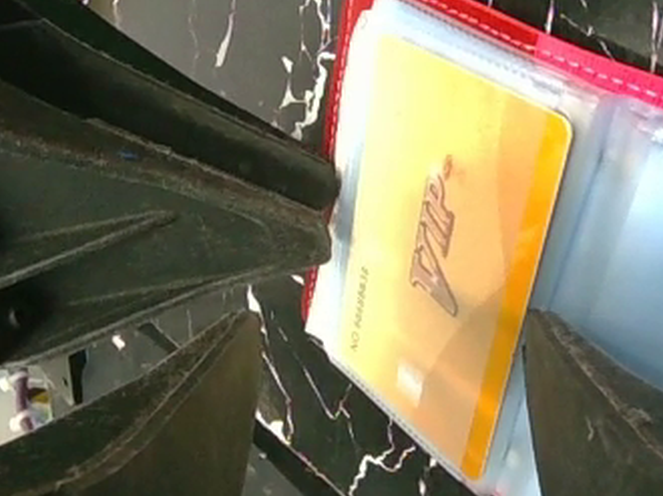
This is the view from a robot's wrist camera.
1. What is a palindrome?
A palindrome is a word or phrase that reads the same forwards and backwards.
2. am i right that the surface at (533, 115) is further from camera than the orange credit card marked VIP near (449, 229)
nope
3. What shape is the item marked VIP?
It is a rectangle with rounded corners.
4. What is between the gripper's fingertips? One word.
Card
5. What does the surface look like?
It is black with white marble-like veins.
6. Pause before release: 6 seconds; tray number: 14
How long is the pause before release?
6 seconds
